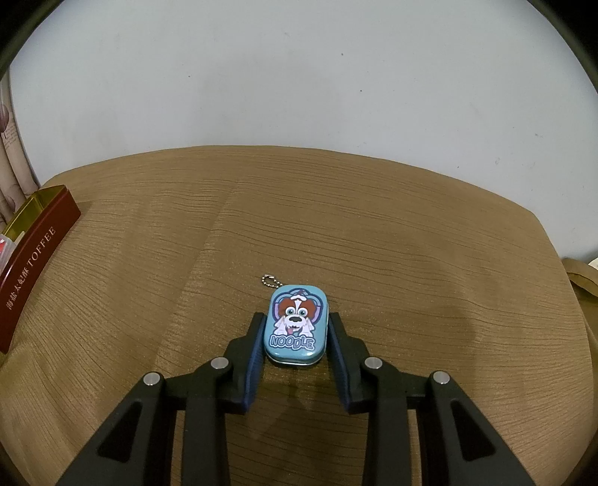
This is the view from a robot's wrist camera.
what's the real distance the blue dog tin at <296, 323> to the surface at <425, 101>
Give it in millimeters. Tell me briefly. roughly 307mm
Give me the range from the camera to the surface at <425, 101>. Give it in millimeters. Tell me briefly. Close to 217mm.
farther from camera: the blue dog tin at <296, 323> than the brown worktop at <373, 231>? nope
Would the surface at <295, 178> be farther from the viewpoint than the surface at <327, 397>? yep
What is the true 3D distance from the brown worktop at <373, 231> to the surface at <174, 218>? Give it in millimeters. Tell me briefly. Best guess: 182mm.
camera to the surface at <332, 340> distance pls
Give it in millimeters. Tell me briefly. About 95mm from the camera.
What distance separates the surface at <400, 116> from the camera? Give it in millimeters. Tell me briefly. About 244mm.
